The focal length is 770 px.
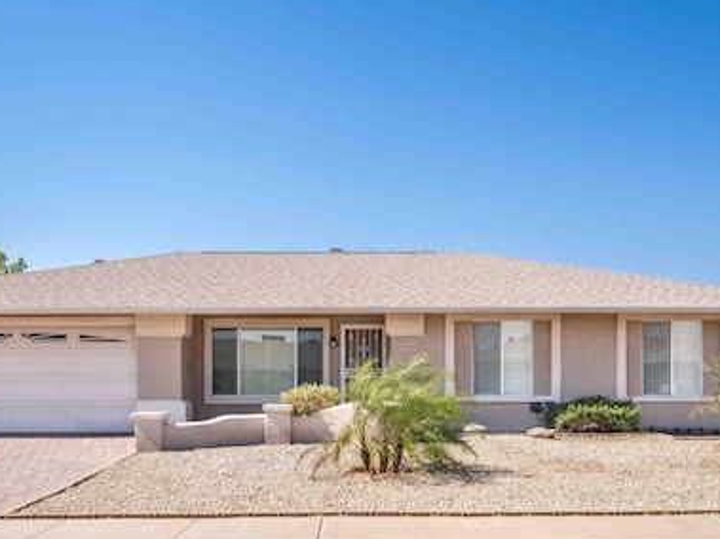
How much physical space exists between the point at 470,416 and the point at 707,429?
5241 millimetres

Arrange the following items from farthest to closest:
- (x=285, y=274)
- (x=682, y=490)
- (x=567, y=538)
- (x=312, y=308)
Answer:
(x=285, y=274), (x=312, y=308), (x=682, y=490), (x=567, y=538)

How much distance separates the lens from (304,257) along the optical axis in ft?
74.4

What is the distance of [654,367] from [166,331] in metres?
11.0

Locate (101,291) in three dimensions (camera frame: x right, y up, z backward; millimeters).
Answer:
(-6050, -520, -17555)

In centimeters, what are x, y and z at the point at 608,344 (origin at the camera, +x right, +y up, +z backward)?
(553, -170, -1750)

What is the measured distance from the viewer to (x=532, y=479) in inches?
424

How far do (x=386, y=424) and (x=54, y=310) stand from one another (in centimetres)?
889

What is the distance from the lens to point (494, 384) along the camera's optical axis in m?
17.3

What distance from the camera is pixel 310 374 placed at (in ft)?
59.8

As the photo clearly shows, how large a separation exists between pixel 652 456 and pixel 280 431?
21.3 ft

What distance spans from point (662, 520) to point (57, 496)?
7.19 m

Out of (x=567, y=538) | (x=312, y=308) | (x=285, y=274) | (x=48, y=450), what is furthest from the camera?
(x=285, y=274)

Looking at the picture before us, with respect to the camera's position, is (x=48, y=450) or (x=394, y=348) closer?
(x=48, y=450)

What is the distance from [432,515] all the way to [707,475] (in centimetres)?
495

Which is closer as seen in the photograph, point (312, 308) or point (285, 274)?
point (312, 308)

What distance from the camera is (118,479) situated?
1066 centimetres

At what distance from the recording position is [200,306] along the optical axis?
16575mm

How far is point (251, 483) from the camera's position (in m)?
10.3

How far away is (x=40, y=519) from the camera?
8281mm

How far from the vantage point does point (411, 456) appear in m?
11.3

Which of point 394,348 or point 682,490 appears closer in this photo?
point 682,490

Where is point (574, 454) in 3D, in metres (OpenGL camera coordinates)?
(3.69, -3.22, -13.43)
